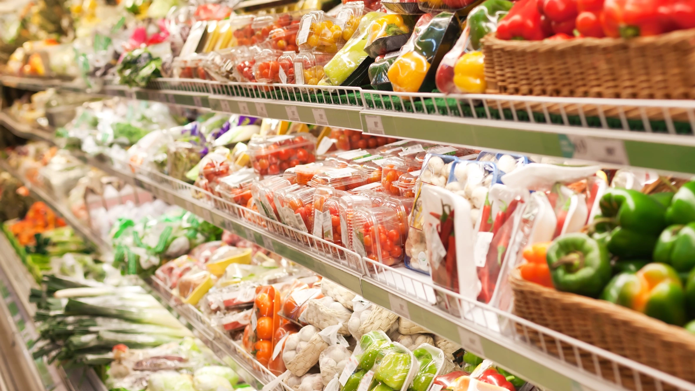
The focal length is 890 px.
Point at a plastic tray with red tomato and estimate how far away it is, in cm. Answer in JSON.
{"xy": [281, 153], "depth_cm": 226.1}
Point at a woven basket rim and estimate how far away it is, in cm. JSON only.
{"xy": [677, 329], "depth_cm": 96.9}
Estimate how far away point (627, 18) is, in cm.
100.0
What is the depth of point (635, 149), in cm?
98.1
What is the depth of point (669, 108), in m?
0.960
